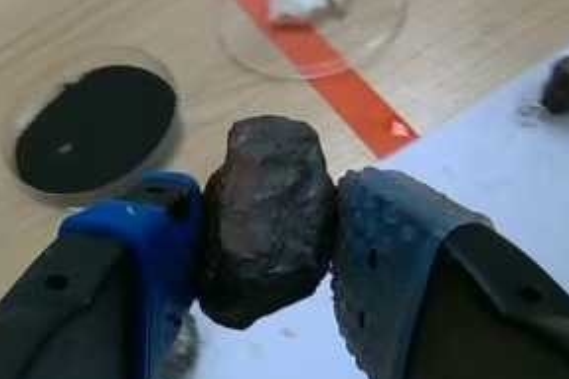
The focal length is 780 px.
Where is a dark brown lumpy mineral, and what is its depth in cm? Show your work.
Position in the image: (273, 194)
Opposite edges: (263, 314), (277, 117)
Apparent size = √((277 − 263)² + (314 − 117)²) = 197 px
Actual size ≈ 3.6 cm
Distance from the camera = focal length × actual size / apparent size = 780 × 3.6 / 197 = 14.3 cm
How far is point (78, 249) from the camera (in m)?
0.112
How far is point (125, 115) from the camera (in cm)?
37.0
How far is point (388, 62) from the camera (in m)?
0.353
